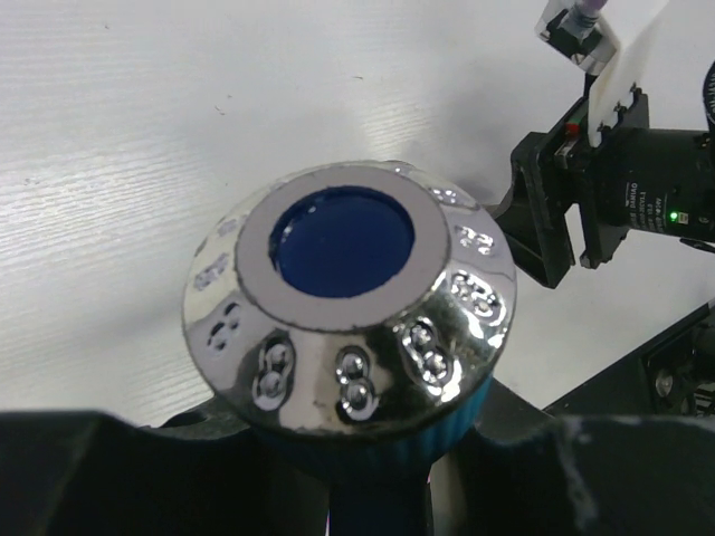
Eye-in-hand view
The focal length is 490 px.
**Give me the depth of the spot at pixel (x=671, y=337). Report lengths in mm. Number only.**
493

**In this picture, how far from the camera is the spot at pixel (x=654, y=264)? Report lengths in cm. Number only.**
48

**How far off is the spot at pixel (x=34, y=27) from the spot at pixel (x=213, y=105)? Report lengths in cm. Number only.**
9

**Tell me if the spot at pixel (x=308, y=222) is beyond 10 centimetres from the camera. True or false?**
False

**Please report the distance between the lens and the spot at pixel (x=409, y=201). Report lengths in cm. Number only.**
7

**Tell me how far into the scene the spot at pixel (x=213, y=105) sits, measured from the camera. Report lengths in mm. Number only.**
291

